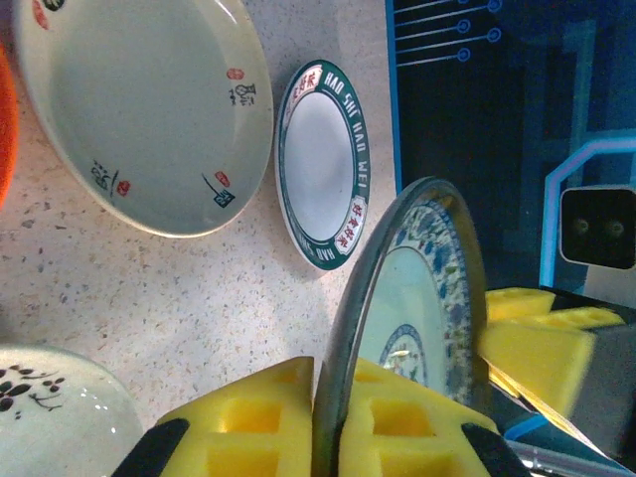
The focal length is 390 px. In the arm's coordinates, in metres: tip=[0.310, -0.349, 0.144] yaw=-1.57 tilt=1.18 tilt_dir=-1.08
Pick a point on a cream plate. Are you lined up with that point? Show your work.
Cream plate: at (151, 93)
Going straight down, the gripper lands at: (27, 322)
Gap right in the image: about 0.055 m
Gap up in the image: about 0.106 m
Image right, in the arm's axes = (cos(yaw), sin(yaw)) = (cos(-1.57), sin(-1.57)) = (0.001, -1.000)
Image up, in the arm's axes = (-sin(yaw), cos(yaw)) = (1.000, 0.001)
Move = gap right * image right + gap up * image up = 0.055 * (0.001, -1.000) + 0.106 * (1.000, 0.001) = (0.106, -0.055) m
Goal = tip + move = (0.310, -0.349) + (0.106, -0.055) = (0.416, -0.404) m
Length of the move = sqrt(0.106^2 + (-0.055)^2) = 0.119 m
Lined up (within 0.02 m)? 0.119 >= 0.02, so no
